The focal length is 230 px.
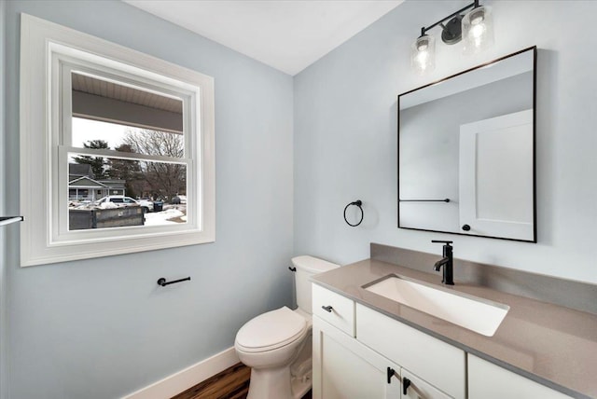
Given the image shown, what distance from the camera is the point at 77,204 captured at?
4.27 feet

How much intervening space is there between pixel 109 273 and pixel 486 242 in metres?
2.00

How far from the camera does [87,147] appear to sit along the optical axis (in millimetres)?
1326

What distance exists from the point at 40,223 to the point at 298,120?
183cm

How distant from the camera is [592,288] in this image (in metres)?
0.81

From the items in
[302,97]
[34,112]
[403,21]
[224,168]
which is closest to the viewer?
[34,112]

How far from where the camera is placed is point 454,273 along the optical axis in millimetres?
1140

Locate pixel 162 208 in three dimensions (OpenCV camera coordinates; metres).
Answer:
(-0.96, 0.06, 1.59)

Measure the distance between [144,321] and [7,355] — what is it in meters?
0.53

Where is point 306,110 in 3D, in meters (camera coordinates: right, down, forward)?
(0.07, -0.80, 2.01)

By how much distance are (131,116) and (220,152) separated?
594mm

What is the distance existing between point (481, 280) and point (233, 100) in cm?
194

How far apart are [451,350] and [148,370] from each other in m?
1.70

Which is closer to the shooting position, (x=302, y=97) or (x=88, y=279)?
(x=88, y=279)

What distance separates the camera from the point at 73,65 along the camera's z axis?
4.18 ft

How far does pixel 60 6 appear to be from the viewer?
116cm

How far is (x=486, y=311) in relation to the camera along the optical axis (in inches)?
36.3

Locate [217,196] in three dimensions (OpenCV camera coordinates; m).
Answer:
(-0.61, -0.02, 1.71)

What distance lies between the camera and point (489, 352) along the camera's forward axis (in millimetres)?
620

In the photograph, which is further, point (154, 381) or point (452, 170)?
point (154, 381)

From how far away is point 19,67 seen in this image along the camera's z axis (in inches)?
42.0

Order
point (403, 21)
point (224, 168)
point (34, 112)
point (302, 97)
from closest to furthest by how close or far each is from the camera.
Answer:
point (34, 112) → point (403, 21) → point (224, 168) → point (302, 97)

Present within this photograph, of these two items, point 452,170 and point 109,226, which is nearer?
point 452,170
